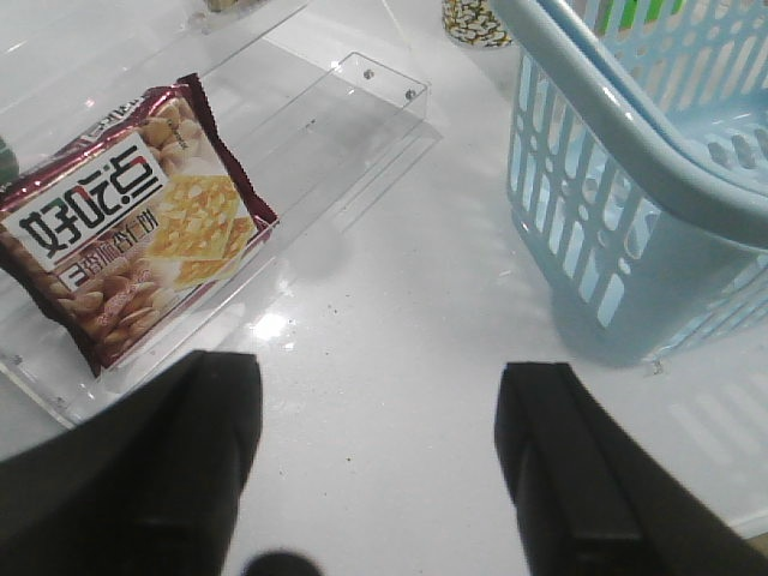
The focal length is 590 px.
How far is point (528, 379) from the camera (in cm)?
10.5
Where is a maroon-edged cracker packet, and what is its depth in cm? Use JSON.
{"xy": [142, 213], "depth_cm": 33.0}
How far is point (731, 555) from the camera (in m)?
0.066
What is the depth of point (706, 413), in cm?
34.7
